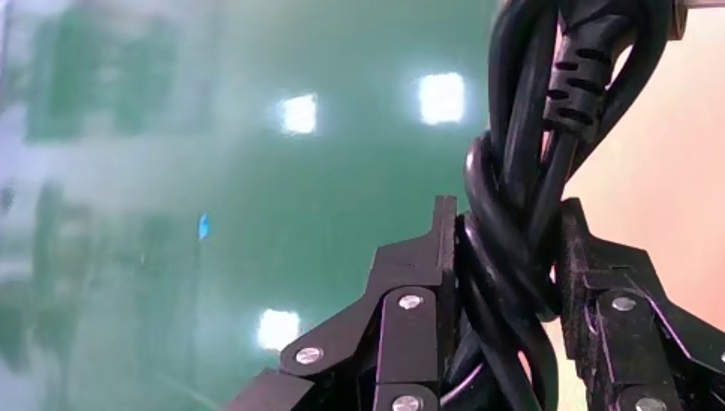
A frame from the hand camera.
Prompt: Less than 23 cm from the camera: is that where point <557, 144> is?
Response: Yes

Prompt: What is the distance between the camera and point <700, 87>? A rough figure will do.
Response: The depth is 35 cm.

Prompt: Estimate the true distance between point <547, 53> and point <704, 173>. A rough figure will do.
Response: Approximately 26 cm.

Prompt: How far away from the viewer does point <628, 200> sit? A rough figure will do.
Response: 39 cm from the camera.

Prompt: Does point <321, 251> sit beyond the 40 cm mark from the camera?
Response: Yes

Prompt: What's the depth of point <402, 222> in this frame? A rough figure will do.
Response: Approximately 58 cm.

